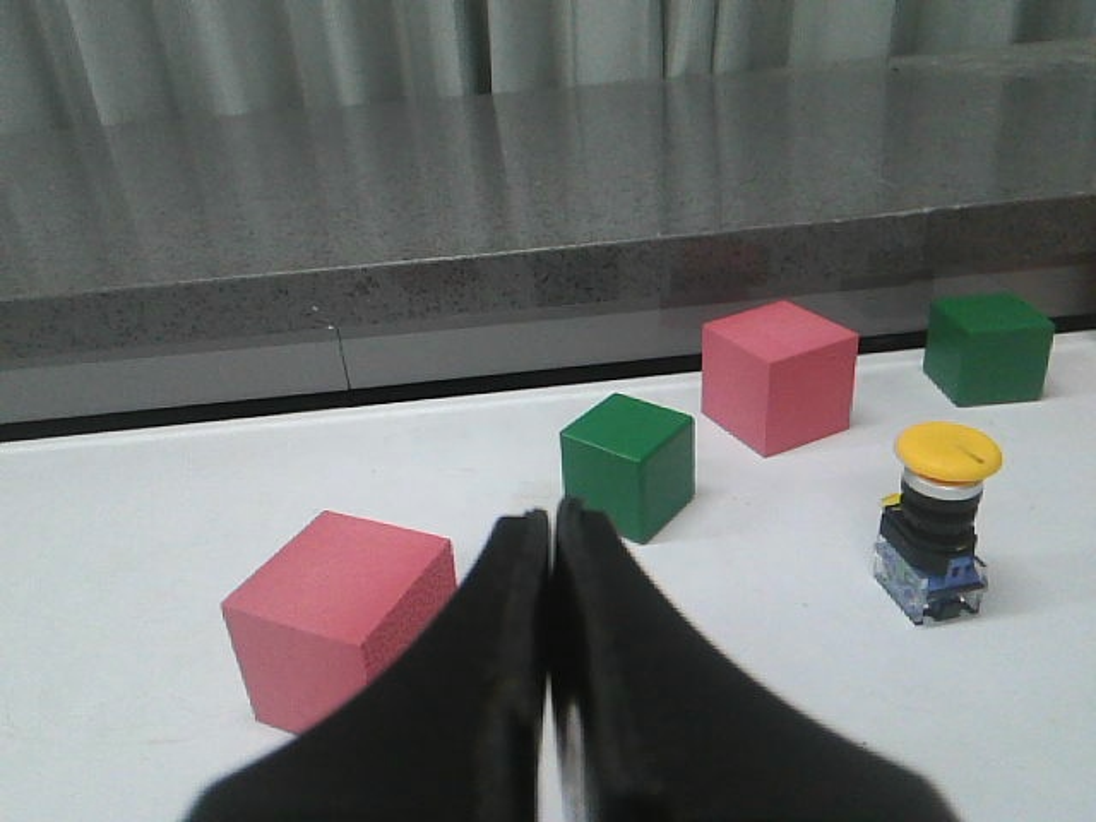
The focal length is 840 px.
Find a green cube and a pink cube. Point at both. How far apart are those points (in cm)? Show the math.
Green cube: pixel (629, 464), depth ≈ 38.8 cm
Pink cube: pixel (339, 613), depth ≈ 29.5 cm
Offset across the image ≈ 11.8 cm
Depth offset = 38.8 - 29.5 = 9.3 cm
Straight-line distance = √(offset across the image² + depth offset²) = √(11.8² + 9.3²) = 15.0 cm
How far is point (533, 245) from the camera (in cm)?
51.5
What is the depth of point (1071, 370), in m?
0.519
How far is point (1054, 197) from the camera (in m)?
0.518
